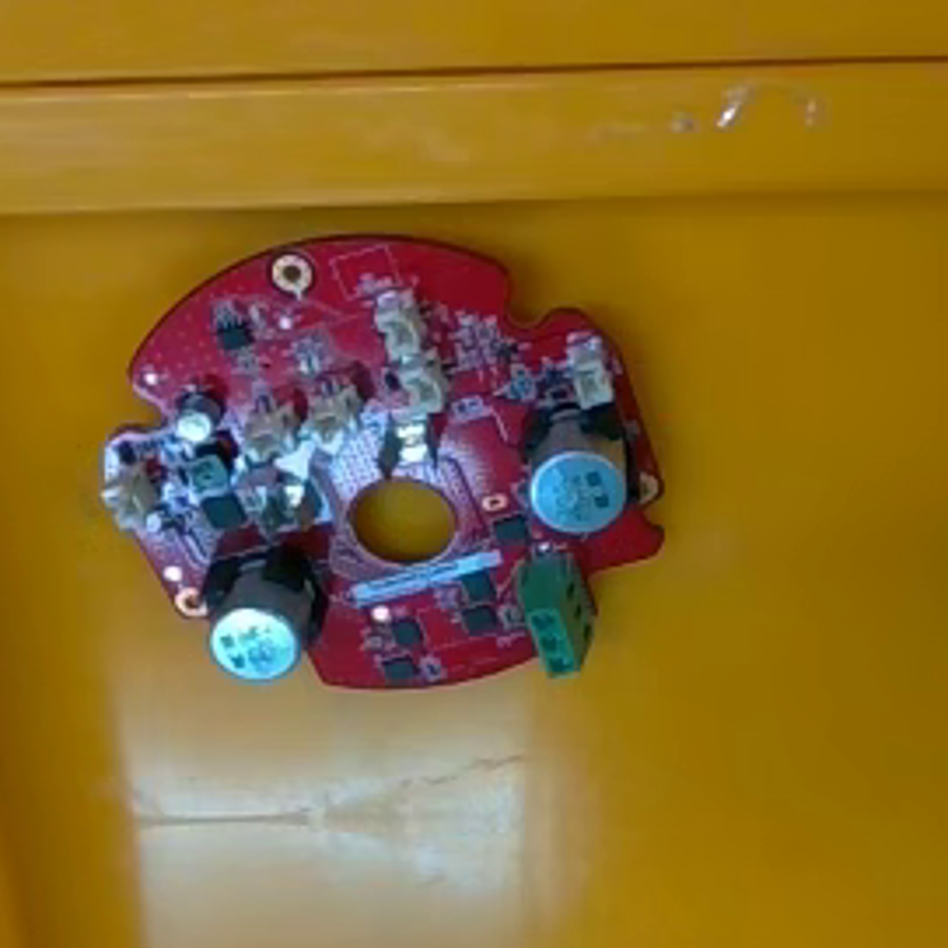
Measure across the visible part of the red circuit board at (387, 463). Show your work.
Actual size ≈ 9.5 cm
Endpoints: (106, 463), (655, 463)
Size in pixels = 655 - 106 = 549 px
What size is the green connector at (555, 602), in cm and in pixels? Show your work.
Actual size ≈ 2.1 cm
Endpoints: (539, 554), (577, 667)
Size in pixels = √((577 - 539)² + (667 - 554)²) = 119 px
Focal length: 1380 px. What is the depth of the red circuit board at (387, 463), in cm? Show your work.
Depth = focal length · actual size / size in pixels = 1380 · 9.5 / 549 = 23.9 cm
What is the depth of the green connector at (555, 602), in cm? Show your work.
Depth = focal length · actual size / size in pixels = 1380 · 2.1 / 119 = 24.4 cm
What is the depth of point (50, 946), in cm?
28.5
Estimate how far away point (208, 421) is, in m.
0.226
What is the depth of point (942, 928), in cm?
28.4
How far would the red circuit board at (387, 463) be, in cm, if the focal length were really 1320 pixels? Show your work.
Depth = focal length · actual size / size in pixels = 1320 · 9.5 / 549 = 22.8 cm
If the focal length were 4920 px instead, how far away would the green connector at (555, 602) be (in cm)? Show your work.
Depth = focal length · actual size / size in pixels = 4920 · 2.1 / 119 = 86.8 cm
